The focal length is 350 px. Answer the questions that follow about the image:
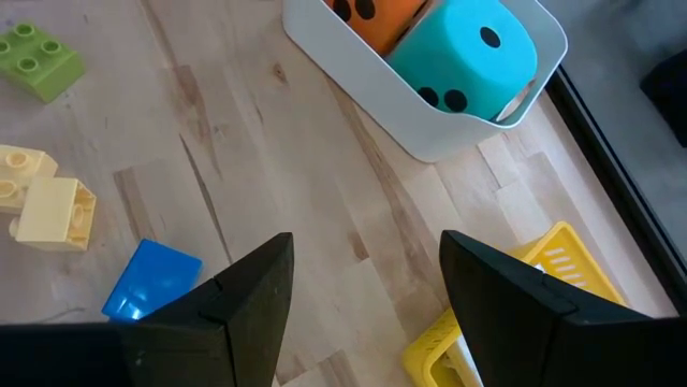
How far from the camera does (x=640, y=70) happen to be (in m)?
2.117

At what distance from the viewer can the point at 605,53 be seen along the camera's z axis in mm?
2056

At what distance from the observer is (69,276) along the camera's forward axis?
0.607ft

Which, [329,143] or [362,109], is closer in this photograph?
[329,143]

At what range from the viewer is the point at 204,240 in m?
0.213

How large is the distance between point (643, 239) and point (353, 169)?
12.10 inches

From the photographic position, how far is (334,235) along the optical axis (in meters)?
0.242

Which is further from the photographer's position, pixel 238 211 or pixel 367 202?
pixel 367 202

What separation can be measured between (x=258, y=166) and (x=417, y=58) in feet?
0.428

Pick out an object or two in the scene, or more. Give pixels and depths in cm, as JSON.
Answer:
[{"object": "blue block", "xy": [150, 282], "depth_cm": 16.9}]

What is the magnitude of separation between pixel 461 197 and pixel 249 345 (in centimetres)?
25.2

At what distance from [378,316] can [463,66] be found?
0.172 meters

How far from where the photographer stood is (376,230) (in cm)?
25.4

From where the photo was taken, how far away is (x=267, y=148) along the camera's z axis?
246 millimetres

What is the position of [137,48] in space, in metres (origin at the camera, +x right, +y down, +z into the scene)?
(-0.140, -0.098, 0.237)

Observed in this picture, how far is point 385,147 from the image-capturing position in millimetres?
280

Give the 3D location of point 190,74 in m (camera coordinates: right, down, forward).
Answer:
(-0.107, -0.082, 0.244)

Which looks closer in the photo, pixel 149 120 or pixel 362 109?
pixel 149 120
